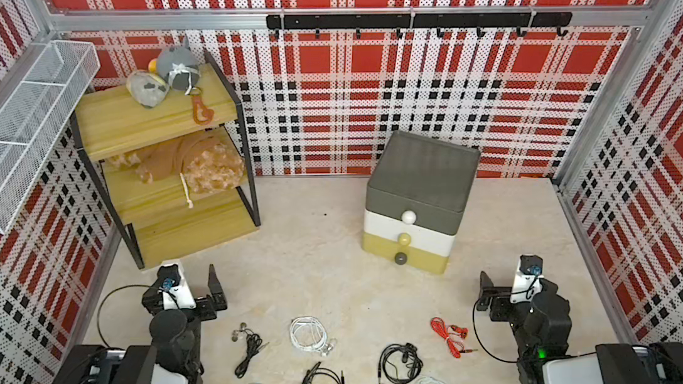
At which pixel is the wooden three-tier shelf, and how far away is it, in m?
(180, 181), 0.955 m
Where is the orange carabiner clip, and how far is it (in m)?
(202, 117), 0.868 m
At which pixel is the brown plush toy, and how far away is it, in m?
(204, 164), 0.898 m
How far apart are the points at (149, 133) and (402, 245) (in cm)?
55.0
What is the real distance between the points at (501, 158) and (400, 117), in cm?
31.4
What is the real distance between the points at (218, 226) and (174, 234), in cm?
10.6
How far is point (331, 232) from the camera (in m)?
1.136
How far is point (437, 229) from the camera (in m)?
0.945
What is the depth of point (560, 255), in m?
1.089
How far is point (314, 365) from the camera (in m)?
0.907
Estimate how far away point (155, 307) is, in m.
0.805
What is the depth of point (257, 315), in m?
0.978
